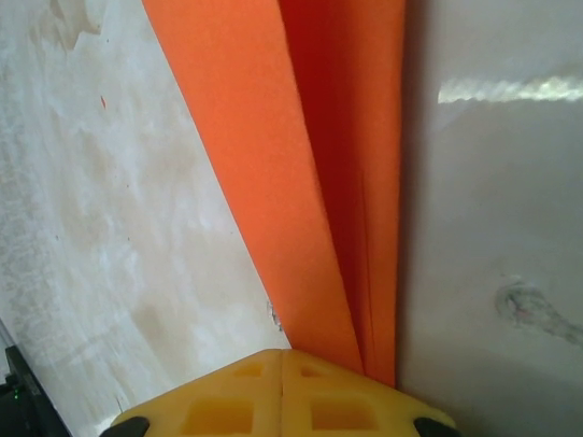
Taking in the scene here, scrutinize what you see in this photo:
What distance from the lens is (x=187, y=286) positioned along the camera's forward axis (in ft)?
0.41

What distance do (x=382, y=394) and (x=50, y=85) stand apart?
17.9 centimetres

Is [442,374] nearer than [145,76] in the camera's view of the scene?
Yes

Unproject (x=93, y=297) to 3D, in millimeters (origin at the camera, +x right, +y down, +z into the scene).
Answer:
(-94, 37, 197)

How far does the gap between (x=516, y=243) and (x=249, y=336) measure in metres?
0.07

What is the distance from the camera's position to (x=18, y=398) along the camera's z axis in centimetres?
37.6

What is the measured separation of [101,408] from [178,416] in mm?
204

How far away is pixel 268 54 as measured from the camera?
7.4 cm

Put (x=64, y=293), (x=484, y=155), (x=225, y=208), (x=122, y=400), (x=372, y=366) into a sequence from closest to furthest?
1. (x=484, y=155)
2. (x=372, y=366)
3. (x=225, y=208)
4. (x=122, y=400)
5. (x=64, y=293)

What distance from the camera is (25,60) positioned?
0.19 metres

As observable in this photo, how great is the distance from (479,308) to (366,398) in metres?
0.02

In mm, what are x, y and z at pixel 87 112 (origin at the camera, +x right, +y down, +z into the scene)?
(-74, -39, 151)

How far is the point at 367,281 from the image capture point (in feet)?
0.24

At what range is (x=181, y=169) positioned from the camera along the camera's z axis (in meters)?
0.11

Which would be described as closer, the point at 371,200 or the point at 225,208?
the point at 371,200

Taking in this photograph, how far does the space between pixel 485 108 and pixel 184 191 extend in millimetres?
80

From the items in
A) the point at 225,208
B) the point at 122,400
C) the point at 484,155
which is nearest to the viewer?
the point at 484,155

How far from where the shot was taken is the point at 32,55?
7.24 inches

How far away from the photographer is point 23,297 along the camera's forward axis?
1.126ft

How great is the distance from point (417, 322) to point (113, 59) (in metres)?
0.12

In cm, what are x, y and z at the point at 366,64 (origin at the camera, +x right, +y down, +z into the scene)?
(1.1, -2.3, 6.3)

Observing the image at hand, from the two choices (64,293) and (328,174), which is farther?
(64,293)

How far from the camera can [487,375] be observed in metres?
0.06
